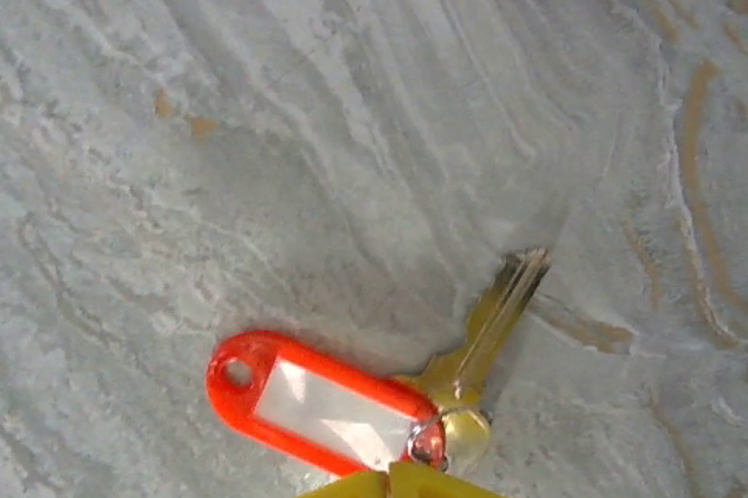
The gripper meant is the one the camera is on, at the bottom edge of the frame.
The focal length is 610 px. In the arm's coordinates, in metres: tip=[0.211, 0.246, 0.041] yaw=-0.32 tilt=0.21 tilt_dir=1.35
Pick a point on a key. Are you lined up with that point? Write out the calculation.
Key: pixel (505, 315)
Going straight down, the gripper lands at: (390, 417)
Error right in the image ≈ 0.022 m
Error up in the image ≈ 0.020 m
Image right, in the arm's axes = (cos(yaw), sin(yaw)) = (cos(-0.32), sin(-0.32)) = (0.949, -0.315)
Image up, in the arm's axes = (-sin(yaw), cos(yaw)) = (0.315, 0.949)
Move = error right * image right + error up * image up = 0.022 * (0.949, -0.315) + 0.020 * (0.315, 0.949) = (0.027, 0.012) m
New position = tip + move = (0.211, 0.246) + (0.027, 0.012) = (0.238, 0.258) m
Length of the move = sqrt(0.027^2 + 0.012^2) = 0.030 m
Lined up (within 0.02 m)? 0.030 >= 0.02, so no
